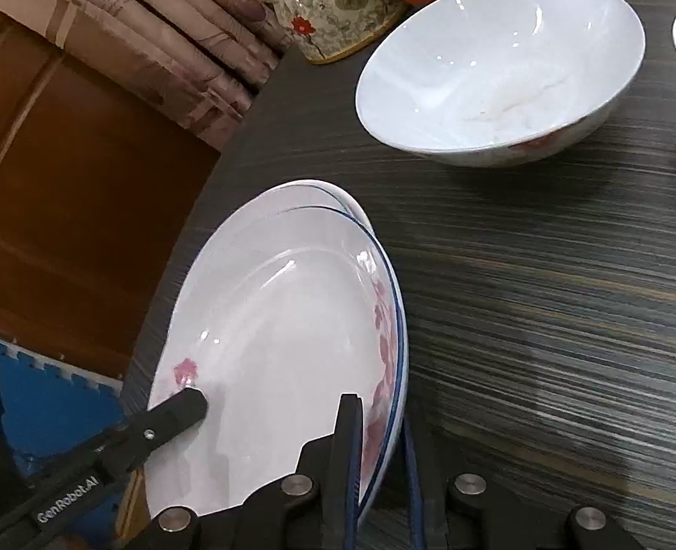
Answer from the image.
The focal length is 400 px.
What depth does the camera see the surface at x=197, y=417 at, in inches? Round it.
8 in

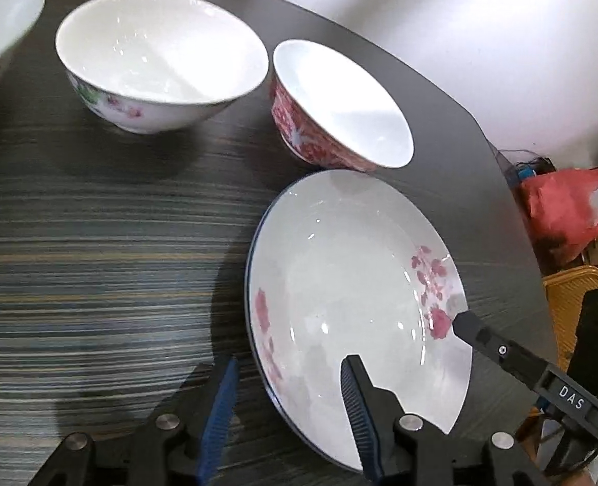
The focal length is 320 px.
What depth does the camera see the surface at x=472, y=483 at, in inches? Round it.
2 in

